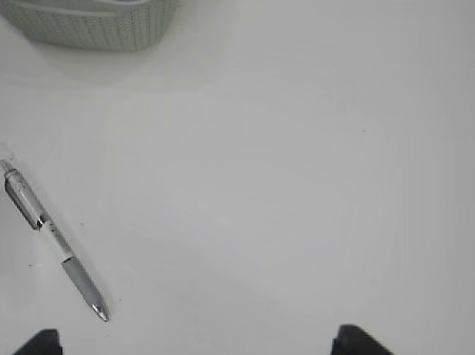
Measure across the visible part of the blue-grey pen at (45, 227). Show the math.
Physical span ≈ 14.7 cm
Opposite edges: (0, 163), (108, 315)
Apparent span = √((108 − 0)² + (315 − 163)²) = 186 px
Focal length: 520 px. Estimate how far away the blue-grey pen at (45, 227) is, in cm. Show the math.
Depth = focal length × physical span ÷ apparent span = 520 × 14.7 ÷ 186 = 41.1 cm
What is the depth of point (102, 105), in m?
0.42
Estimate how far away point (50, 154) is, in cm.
41.4
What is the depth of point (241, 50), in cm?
43.1
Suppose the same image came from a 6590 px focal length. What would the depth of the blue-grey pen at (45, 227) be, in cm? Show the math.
Depth = focal length × physical span ÷ apparent span = 6590 × 14.7 ÷ 186 = 520.8 cm
